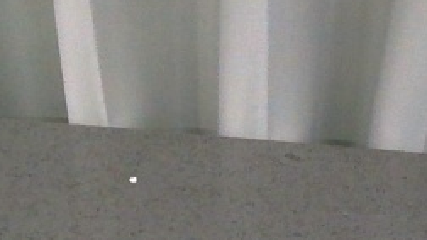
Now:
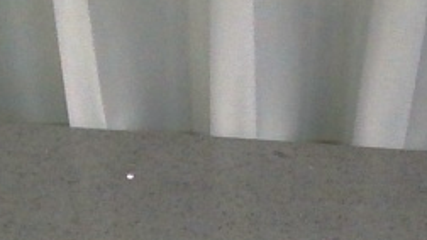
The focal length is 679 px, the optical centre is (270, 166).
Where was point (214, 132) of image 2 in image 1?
[222, 131]
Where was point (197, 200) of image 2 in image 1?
[205, 207]
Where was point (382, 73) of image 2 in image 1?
[403, 73]
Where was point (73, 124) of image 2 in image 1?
[73, 120]
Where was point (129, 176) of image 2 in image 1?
[132, 179]
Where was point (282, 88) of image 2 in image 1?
[295, 87]
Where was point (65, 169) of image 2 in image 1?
[63, 171]
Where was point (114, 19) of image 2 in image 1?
[117, 11]
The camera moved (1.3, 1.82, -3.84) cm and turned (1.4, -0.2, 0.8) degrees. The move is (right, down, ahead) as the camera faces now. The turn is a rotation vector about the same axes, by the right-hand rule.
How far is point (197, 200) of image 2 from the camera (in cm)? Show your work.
Same point in image 1: (205, 207)
Lens distortion: small
With the camera's turn undone = (205, 207) rotated by (-1.4, 0.2, -0.8) degrees = (208, 225)
Parallax in y = 225 - 200 = 25 px
Pixels from centre = 225 - 166 = 59 px
Depth = (focal length · move down - pixels from centre · move ahead) / parallax = (679 · 1.82 - 59 · (-3.84)) / 25 = (1235.78 - (-226.56)) / 25 = 1462.34 / 25 = 58.5 cm
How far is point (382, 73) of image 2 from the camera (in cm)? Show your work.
Same point in image 1: (403, 73)
Lens distortion: small
With the camera's turn undone = (403, 73) rotated by (-1.4, 0.2, -0.8) degrees = (404, 88)
Parallax in x = 404 - 382 = 22 px
Pixels from centre = 404 - 270 = 134 px
Depth = (focal length · move right - pixels from centre · move ahead) / parallax = (679 · 1.3 - 134 · (-3.84)) / 22 = (882.7 - (-514.56)) / 22 = 1397.26 / 22 = 63.5 cm
